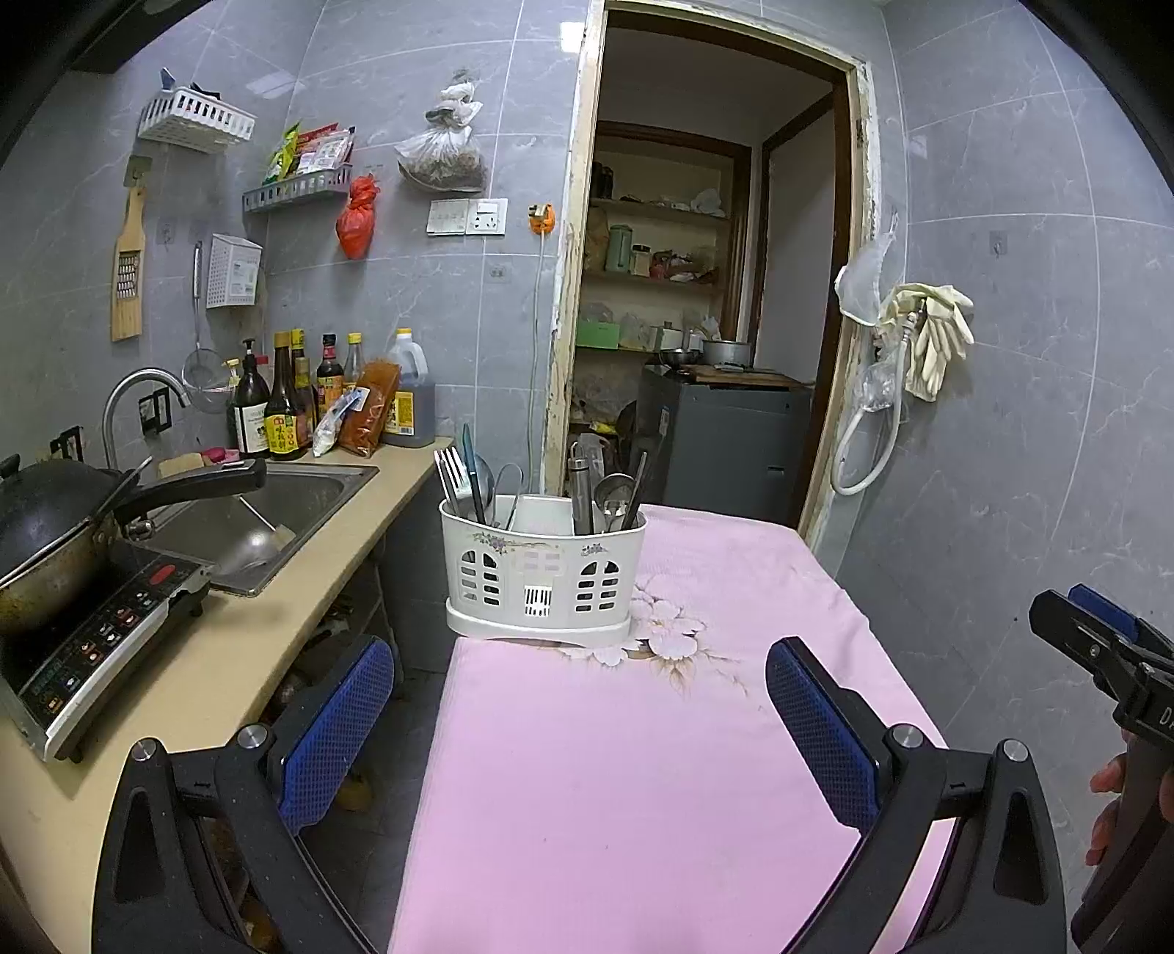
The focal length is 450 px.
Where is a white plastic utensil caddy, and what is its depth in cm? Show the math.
Pixel: (527, 581)
Edge pixels: (445, 561), (634, 577)
Apparent span = √((634 - 445)² + (577 - 561)²) = 190 px
Physical span ≈ 17.4 cm
Distance = focal length · physical span / apparent span = 450 · 17.4 / 190 = 41.2 cm
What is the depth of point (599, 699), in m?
0.366
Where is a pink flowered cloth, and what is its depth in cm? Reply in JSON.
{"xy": [625, 800], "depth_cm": 27.5}
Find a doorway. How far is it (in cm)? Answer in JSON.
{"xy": [719, 166], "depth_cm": 173.5}
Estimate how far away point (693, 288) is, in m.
2.057
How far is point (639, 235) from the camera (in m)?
1.943
